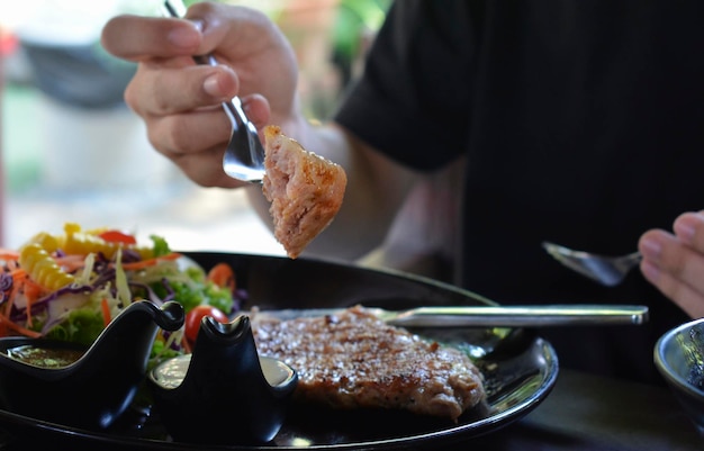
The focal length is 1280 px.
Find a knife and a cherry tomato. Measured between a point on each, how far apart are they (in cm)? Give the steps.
Knife: pixel (492, 314), depth ~ 66.2 cm
Cherry tomato: pixel (198, 317), depth ~ 68.7 cm
Offset across the image ~ 15.5 cm
Depth offset = 68.7 - 66.2 = 2.5 cm
Straight-line distance = sqrt(offset across the image**2 + depth offset**2) = sqrt(15.5**2 + 2.5**2) = 15.7 cm
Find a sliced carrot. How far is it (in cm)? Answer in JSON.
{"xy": [150, 262], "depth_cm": 69.5}
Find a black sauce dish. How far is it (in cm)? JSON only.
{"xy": [223, 388], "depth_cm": 53.7}
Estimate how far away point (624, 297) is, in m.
0.806
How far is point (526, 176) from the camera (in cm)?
85.3
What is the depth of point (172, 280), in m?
0.702
